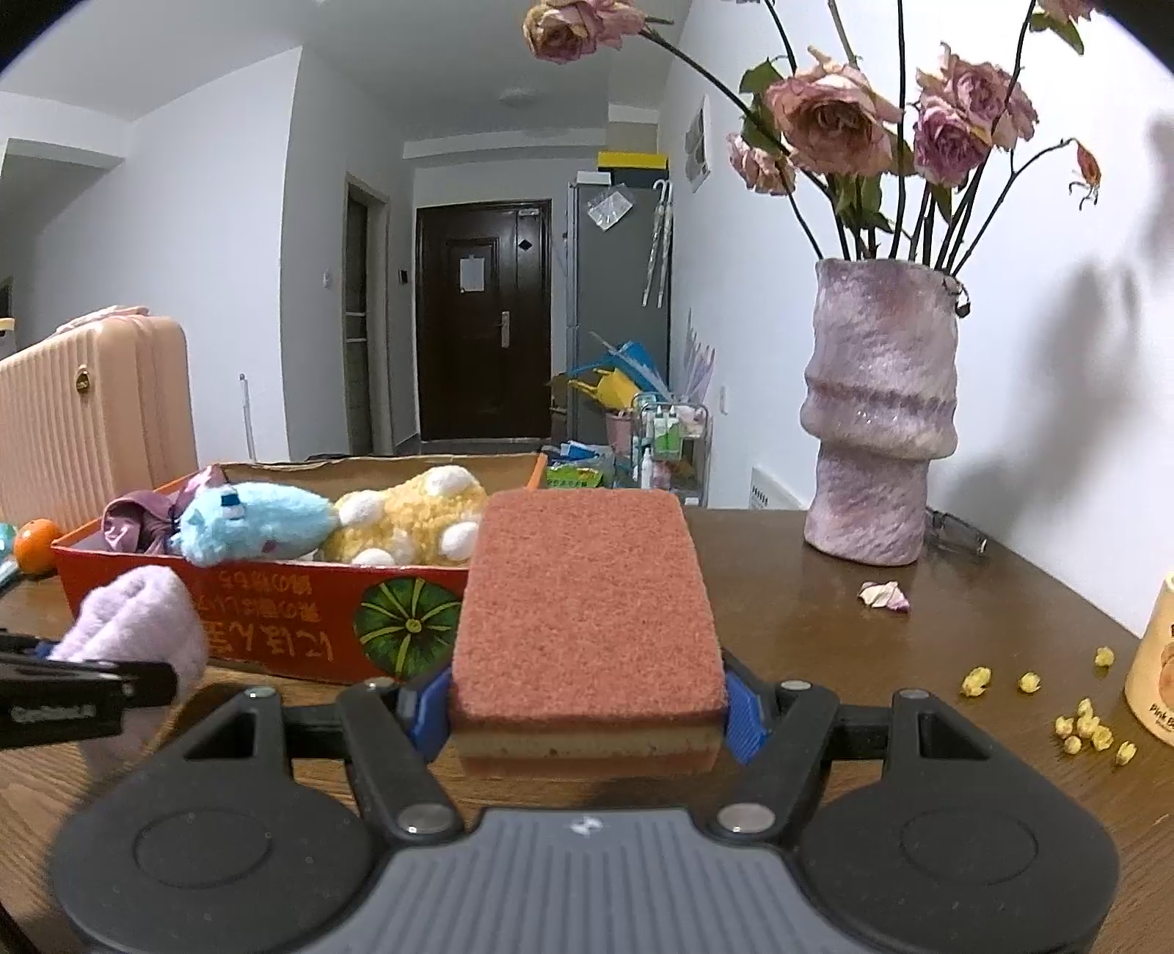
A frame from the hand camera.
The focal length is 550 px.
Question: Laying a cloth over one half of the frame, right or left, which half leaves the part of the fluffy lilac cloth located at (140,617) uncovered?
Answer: right

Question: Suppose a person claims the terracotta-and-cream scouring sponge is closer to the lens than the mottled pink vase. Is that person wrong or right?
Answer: right

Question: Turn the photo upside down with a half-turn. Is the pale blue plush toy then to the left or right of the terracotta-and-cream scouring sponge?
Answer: right

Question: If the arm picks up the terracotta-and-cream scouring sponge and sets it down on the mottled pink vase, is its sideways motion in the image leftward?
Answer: no

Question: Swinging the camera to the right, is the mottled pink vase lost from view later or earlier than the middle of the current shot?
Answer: later

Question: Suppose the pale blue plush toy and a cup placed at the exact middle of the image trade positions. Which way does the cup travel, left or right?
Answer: left

